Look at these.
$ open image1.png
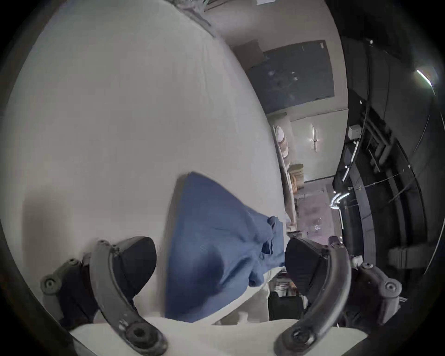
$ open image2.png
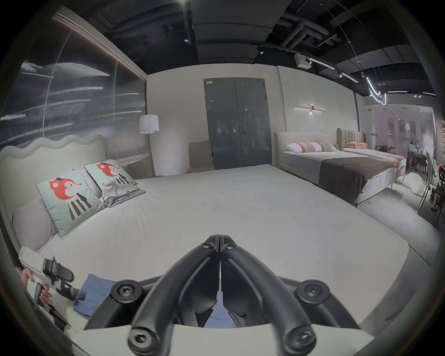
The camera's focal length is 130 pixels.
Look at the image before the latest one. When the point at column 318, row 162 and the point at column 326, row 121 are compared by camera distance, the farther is the point at column 318, row 162.
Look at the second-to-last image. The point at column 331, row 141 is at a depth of 10.3 feet.
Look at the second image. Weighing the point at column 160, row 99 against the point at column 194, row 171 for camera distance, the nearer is the point at column 194, row 171.
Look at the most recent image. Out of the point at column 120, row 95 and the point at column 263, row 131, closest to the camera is the point at column 120, row 95.
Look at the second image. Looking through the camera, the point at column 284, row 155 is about 8.9 feet away.
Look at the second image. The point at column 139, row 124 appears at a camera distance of 6.2 feet.
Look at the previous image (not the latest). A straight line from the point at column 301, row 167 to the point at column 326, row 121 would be 6.6 feet long.
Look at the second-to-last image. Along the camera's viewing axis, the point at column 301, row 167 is 14.2 feet out.
